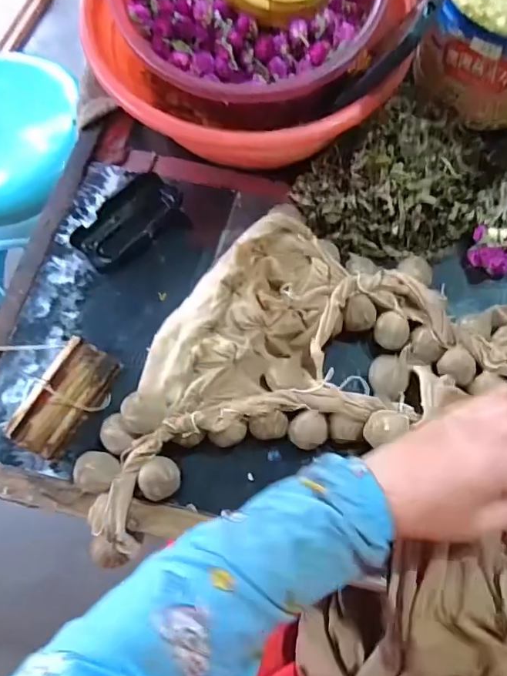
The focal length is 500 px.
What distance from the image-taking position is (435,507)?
0.943ft

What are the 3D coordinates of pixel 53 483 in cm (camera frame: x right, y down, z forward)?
(-16.0, 12.0, 41.4)

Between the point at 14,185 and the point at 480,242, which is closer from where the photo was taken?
the point at 480,242

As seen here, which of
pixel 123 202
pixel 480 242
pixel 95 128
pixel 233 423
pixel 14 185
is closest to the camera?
pixel 233 423

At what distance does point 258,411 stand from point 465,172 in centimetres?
31.2

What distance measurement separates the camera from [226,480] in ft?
1.34

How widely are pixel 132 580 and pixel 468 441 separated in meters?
0.22

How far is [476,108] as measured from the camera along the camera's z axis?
19.61 inches

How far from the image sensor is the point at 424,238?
47.0 centimetres

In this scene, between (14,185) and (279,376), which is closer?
(279,376)

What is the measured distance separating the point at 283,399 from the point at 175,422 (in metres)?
0.09

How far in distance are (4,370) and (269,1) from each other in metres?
0.40

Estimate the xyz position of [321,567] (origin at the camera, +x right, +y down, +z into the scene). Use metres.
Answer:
(0.041, 0.137, 0.283)

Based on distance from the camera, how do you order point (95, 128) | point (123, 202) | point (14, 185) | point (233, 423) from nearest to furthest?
point (233, 423) < point (123, 202) < point (95, 128) < point (14, 185)

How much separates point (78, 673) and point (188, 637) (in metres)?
0.06

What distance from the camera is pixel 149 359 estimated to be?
1.381 ft

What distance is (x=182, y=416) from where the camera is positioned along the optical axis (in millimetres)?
388

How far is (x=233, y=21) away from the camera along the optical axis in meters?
0.48

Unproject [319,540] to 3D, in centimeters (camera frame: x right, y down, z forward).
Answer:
(3.9, 12.0, 28.2)

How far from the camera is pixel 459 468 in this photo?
0.29 metres

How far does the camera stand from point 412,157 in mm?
454

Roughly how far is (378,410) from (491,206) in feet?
0.75

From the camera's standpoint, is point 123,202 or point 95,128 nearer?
point 123,202
